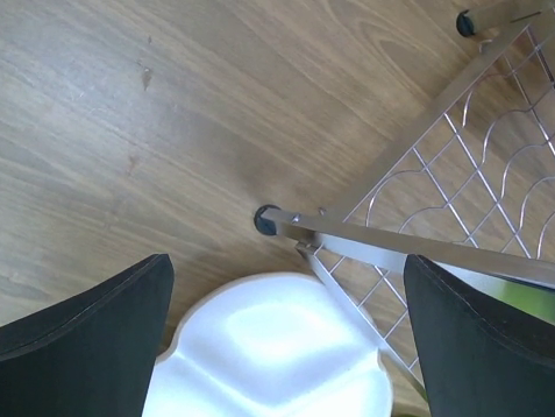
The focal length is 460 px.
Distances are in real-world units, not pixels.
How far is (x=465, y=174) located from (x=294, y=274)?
209 mm

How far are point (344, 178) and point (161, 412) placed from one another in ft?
0.731

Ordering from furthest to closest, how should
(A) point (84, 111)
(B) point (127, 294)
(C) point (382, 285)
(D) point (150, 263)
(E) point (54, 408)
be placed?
(C) point (382, 285)
(A) point (84, 111)
(D) point (150, 263)
(B) point (127, 294)
(E) point (54, 408)

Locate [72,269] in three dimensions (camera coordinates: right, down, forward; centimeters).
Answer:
(-13.4, 4.0, 30.6)

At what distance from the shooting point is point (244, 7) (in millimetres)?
332

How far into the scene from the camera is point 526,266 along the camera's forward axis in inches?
5.43

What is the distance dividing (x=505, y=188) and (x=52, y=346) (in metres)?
0.455

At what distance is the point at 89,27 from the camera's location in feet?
0.973

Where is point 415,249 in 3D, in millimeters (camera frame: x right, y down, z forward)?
(56, 17, 182)

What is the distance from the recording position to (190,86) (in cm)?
32.3

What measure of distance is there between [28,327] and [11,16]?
0.260m

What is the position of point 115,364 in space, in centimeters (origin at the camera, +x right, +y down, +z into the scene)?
(-3.8, 3.7, 11.0)

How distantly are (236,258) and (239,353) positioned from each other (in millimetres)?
69

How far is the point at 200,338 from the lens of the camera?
30.9 cm

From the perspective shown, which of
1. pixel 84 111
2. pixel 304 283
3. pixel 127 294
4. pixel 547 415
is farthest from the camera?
pixel 304 283

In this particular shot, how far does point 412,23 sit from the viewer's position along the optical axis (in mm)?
388

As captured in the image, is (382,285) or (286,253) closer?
(286,253)

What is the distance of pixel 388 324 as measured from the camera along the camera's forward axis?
40.4 centimetres

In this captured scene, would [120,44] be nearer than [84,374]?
No

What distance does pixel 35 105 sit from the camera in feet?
0.951

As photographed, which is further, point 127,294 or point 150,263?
point 150,263

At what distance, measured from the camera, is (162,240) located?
326 mm

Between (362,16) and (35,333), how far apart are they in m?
0.355
